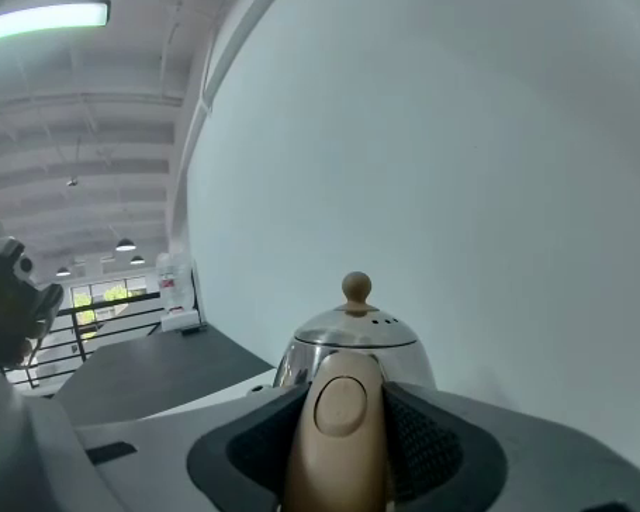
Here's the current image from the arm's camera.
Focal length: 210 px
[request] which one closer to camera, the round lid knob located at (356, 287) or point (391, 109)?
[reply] The round lid knob located at (356, 287)
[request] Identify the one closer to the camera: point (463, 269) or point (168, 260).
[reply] Point (463, 269)
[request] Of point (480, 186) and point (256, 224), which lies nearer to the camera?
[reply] Point (480, 186)
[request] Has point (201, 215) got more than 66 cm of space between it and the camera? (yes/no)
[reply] Yes
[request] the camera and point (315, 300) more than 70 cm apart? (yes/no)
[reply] No
